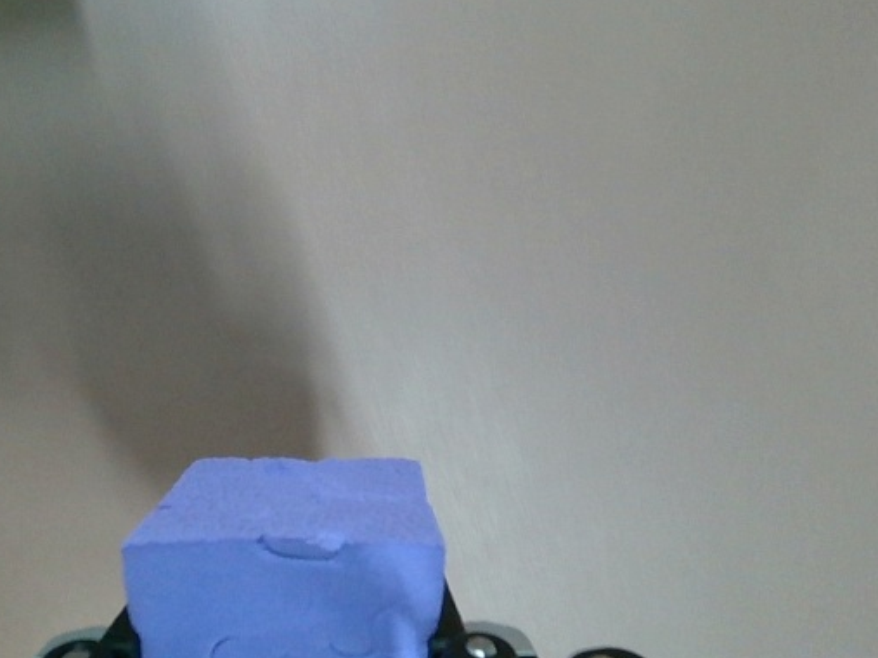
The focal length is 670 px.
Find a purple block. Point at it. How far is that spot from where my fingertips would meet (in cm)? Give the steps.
Where the fingertips would meet: at (297, 582), depth ≈ 16.4 cm
Purple block: at (286, 579), depth ≈ 11.8 cm
Ahead = object depth − fingertip depth = 11.8 − 16.4 = -4.6 cm
Right of the fingertips ≈ 0.1 cm
Down from the fingertips ≈ -1.7 cm
Distance = √(ahead² + right² + down²) = √((-4.6)² + 0.1² + (-1.7)²) = 4.9 cm
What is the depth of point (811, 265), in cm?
26.6
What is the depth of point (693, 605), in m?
0.268
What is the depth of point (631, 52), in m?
0.255
